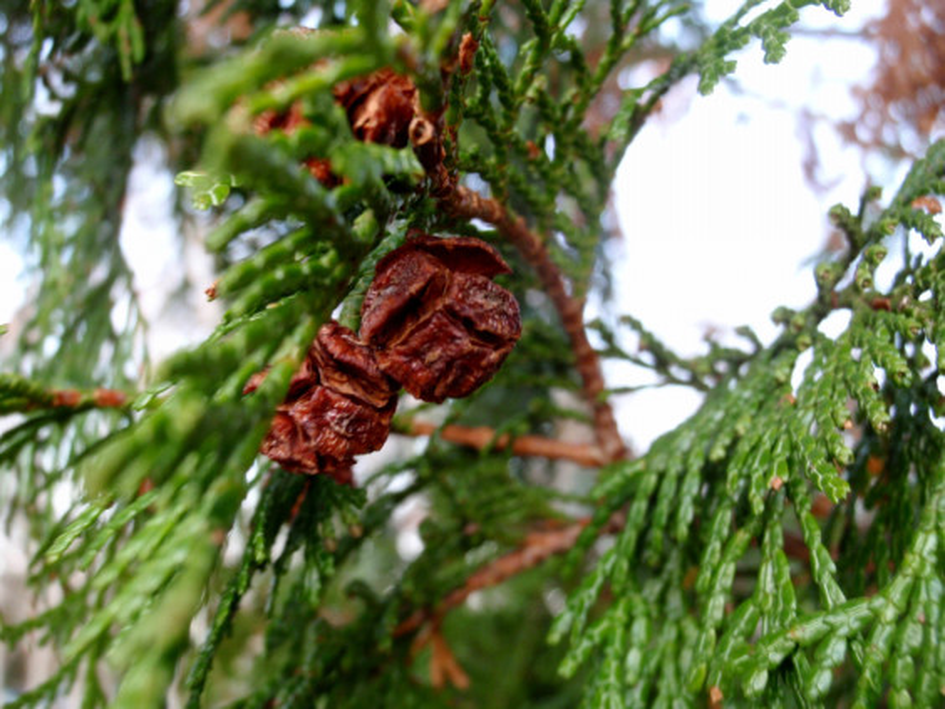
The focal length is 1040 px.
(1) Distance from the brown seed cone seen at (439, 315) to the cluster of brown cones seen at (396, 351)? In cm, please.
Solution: About 0.4 centimeters.
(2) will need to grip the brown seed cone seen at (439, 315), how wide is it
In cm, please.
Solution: About 1.1 centimeters.
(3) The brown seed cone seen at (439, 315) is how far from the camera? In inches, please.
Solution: About 2.8 inches.
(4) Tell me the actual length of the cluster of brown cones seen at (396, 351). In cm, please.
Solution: About 2.1 centimeters.
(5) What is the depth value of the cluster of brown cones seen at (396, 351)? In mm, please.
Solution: About 71 millimeters.
